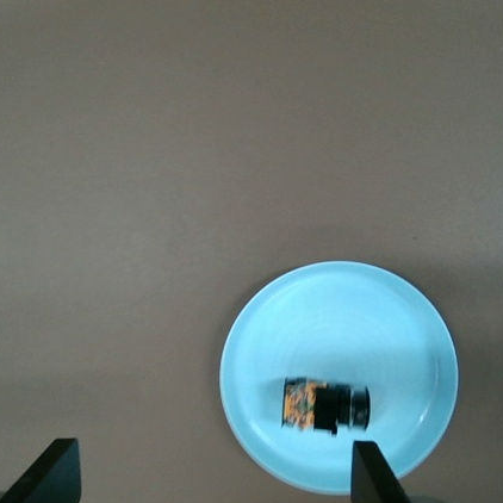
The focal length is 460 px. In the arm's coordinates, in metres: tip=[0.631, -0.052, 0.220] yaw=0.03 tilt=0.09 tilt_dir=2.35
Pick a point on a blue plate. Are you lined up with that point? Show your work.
Blue plate: pixel (345, 322)
Spot straight below the gripper: (248, 360)
Offset right in the picture ≈ 0.079 m
Offset up in the picture ≈ 0.031 m
Picture right, in the arm's axes = (cos(yaw), sin(yaw)) = (cos(0.03), sin(0.03)) = (1.000, 0.030)
Picture up, in the arm's axes = (-sin(yaw), cos(yaw)) = (-0.030, 1.000)
Move = offset right × picture right + offset up × picture up = 0.079 × (1.000, 0.030) + 0.031 × (-0.030, 1.000) = (0.078, 0.033) m
New position = tip + move = (0.631, -0.052) + (0.078, 0.033) = (0.709, -0.019) m
Distance to move = √(0.078² + 0.033²) = 0.085 m
Lined up (within 0.02 m)? 0.085 ≥ 0.02, so no
